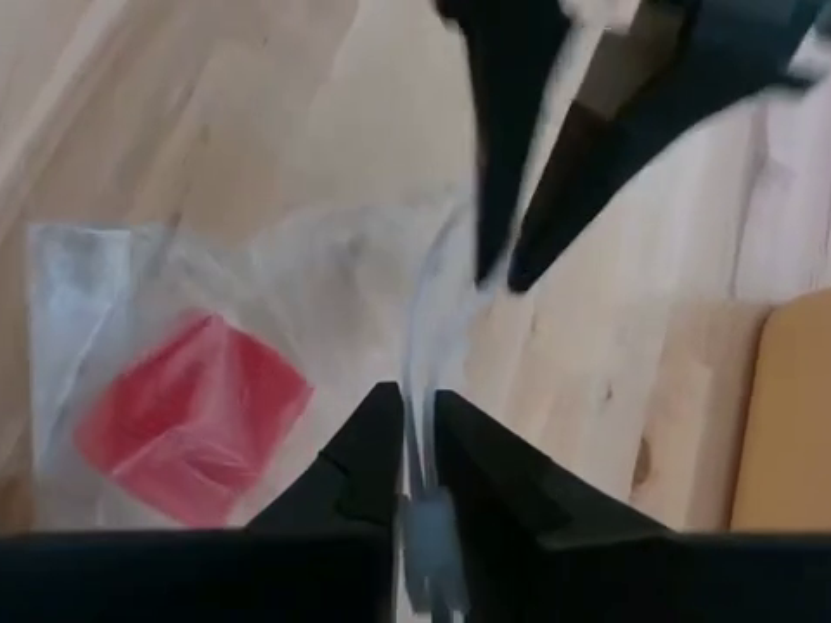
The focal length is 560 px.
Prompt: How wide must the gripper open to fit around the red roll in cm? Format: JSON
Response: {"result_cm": 5.8}

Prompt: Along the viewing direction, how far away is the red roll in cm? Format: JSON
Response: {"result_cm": 18.8}

